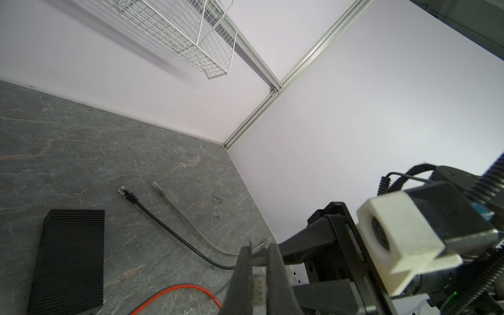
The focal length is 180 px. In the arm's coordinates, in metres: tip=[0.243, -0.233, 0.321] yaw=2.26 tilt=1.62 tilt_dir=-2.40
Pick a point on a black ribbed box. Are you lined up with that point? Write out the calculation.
Black ribbed box: at (71, 259)
Going straight down, the gripper lands: below the image
Offset right in the image ≈ -0.085 m
Offset up in the image ≈ 0.112 m
Image right, in the arm's axes = (cos(yaw), sin(yaw)) = (cos(2.26), sin(2.26)) = (-0.636, 0.772)
Image up, in the arm's axes = (-sin(yaw), cos(yaw)) = (-0.772, -0.636)
Move = offset right · image right + offset up · image up = -0.085 · (-0.636, 0.772) + 0.112 · (-0.772, -0.636) = (-0.032, -0.137) m
Goal = tip + move = (0.243, -0.233) + (-0.032, -0.137) = (0.211, -0.370) m
Distance to move = √((-0.032)² + (-0.137)²) = 0.141 m
Lined up (within 0.02 m)? 0.141 ≥ 0.02, so no
